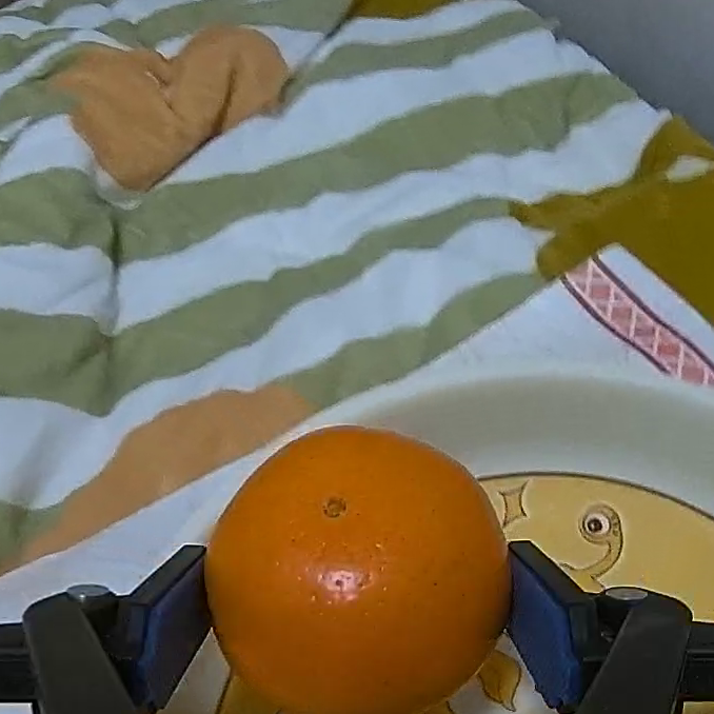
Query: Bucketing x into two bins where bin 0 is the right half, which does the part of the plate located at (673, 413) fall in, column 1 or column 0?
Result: column 0
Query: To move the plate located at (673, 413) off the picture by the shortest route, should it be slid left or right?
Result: right
